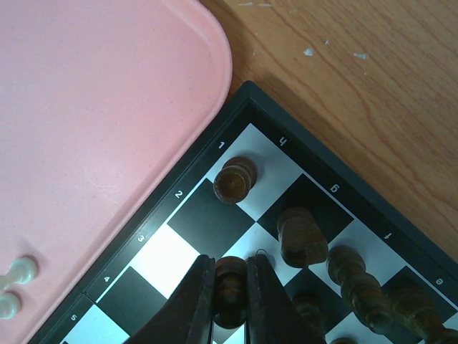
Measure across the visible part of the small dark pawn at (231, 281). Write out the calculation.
Actual size ≈ 2.3 cm
Opposite edges: (228, 328), (233, 257)
Size in pixels = √((233 − 228)² + (328 − 257)²) = 71 px
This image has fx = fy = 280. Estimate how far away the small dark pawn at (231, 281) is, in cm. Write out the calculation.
Distance from the camera = focal length × actual size ÷ size in pixels = 280 × 2.3 ÷ 71 = 9.1 cm
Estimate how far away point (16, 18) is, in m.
0.150
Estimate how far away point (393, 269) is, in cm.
12.7
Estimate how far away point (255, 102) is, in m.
0.126
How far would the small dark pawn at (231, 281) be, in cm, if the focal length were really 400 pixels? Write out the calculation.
Distance from the camera = focal length × actual size ÷ size in pixels = 400 × 2.3 ÷ 71 = 13.0 cm
